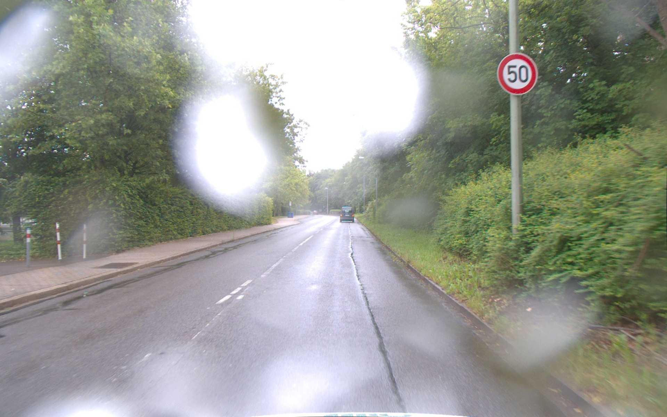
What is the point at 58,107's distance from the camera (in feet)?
61.4

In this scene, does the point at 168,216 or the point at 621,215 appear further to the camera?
the point at 168,216

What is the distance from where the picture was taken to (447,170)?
20365 mm

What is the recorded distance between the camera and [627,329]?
5.69 meters

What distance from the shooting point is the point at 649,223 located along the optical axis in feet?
15.0

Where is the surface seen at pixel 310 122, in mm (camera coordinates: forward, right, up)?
(41590, -2151, 5843)

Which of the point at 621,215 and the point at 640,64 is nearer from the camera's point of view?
the point at 621,215

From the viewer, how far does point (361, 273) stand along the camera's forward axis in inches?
514

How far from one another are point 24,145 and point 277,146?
2240cm

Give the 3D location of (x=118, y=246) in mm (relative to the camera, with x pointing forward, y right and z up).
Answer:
(18656, -7323, -1297)

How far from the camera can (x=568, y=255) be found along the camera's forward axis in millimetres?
6578

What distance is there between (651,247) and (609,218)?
109 centimetres

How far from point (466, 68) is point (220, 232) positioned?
26157mm

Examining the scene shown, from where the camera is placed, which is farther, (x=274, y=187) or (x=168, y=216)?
(x=274, y=187)

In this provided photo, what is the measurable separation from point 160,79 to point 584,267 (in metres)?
14.7

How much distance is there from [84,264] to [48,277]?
352 centimetres

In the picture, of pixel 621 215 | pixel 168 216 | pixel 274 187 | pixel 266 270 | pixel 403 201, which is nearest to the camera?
pixel 621 215

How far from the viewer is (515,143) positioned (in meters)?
19.4

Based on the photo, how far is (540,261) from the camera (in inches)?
273

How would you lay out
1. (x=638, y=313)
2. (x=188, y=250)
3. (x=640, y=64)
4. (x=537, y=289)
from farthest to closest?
(x=188, y=250)
(x=640, y=64)
(x=537, y=289)
(x=638, y=313)

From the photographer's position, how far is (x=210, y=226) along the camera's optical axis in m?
30.7

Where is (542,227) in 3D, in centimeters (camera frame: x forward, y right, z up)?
(649, 235, -25)

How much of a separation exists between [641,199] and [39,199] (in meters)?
18.6
